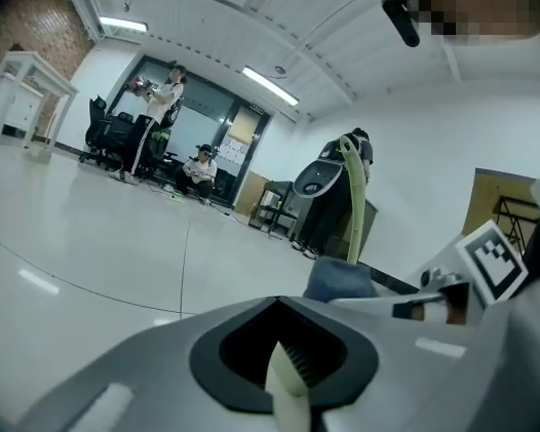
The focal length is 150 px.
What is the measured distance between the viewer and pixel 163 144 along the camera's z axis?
1644 mm

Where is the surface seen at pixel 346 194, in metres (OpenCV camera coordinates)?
(0.729, -0.211, 1.387)

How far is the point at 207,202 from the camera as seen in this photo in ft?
7.720

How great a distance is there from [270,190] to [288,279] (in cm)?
250.5

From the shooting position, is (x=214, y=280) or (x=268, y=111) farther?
(x=268, y=111)

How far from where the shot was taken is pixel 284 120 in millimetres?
3453

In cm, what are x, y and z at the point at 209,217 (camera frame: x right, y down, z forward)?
(-57.8, 0.7, 144.0)

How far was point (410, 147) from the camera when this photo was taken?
1.357m

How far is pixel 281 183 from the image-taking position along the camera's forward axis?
2.531 m

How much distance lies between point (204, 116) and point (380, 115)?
3.371 m

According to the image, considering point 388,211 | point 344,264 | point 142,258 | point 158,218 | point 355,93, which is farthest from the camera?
point 355,93

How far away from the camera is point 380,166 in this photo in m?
1.655

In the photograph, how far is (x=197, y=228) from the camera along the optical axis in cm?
89.2

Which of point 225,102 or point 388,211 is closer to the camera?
point 388,211

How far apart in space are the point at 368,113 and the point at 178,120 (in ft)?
11.916

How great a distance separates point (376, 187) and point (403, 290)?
3.891ft

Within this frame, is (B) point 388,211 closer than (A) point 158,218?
No

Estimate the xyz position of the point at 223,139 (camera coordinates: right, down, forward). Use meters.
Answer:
(-1.050, -1.742, 3.242)

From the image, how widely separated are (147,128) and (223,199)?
2.291m

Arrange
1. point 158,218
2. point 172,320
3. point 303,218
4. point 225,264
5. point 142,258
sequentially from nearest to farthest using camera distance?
point 172,320 → point 142,258 → point 225,264 → point 158,218 → point 303,218

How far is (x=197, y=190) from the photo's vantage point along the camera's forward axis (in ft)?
8.144

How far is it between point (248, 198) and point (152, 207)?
2.515 meters

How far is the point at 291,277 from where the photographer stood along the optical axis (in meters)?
0.680
